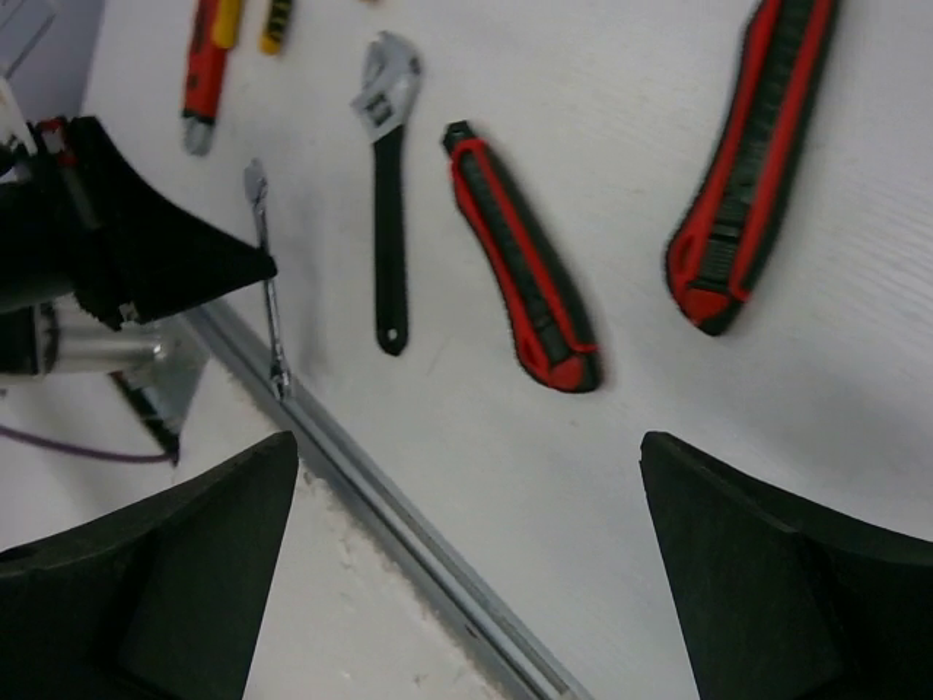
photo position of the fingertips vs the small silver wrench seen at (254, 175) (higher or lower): Lower.
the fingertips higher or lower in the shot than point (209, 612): Higher.
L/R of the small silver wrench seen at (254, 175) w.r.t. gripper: Left.
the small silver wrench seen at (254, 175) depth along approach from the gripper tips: 30cm.
